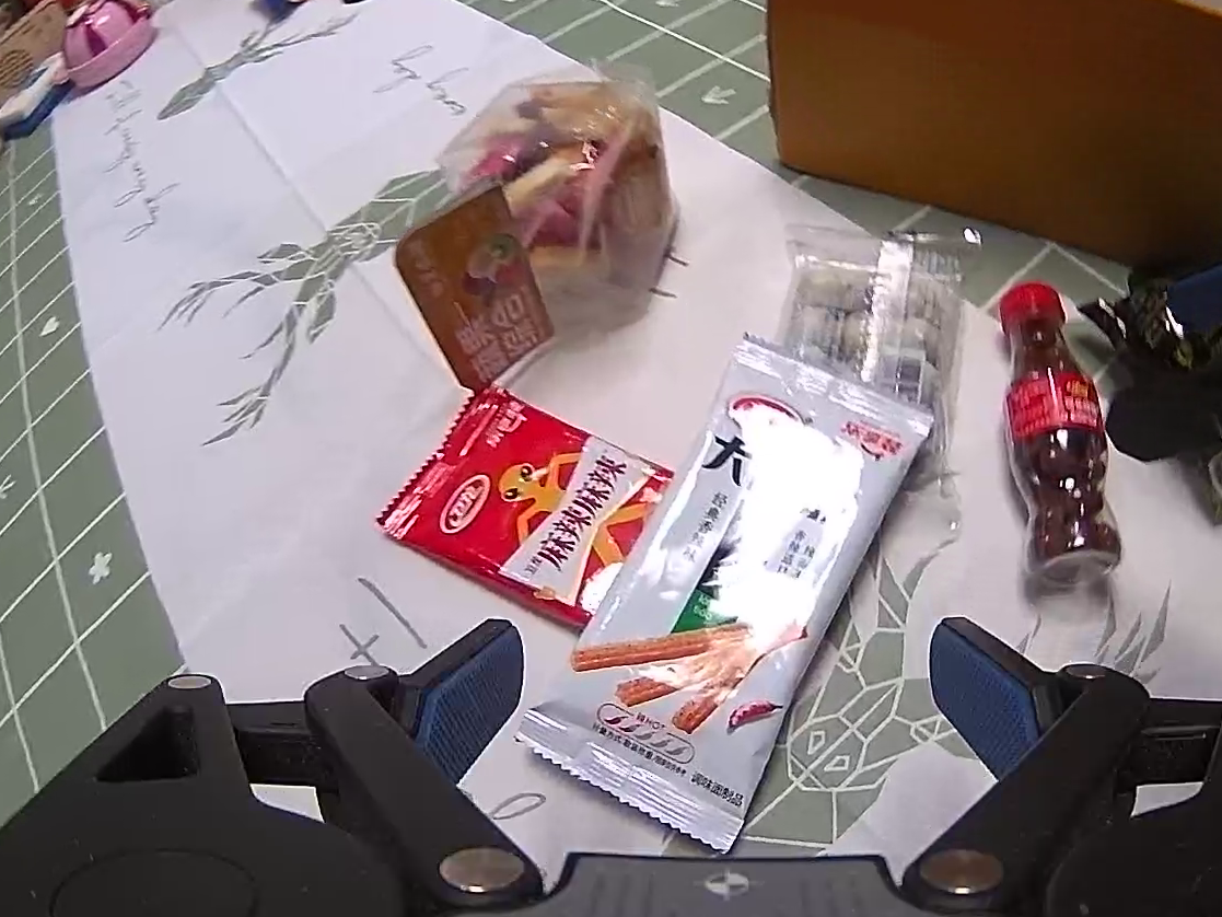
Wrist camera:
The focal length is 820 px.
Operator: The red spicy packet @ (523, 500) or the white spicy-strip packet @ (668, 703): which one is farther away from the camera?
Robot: The red spicy packet.
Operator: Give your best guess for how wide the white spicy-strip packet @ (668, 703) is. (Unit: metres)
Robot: Around 0.056m.
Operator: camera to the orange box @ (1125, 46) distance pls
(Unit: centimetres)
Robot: Around 21.5cm.
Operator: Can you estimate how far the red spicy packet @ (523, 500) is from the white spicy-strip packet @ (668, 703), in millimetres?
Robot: Around 81mm.
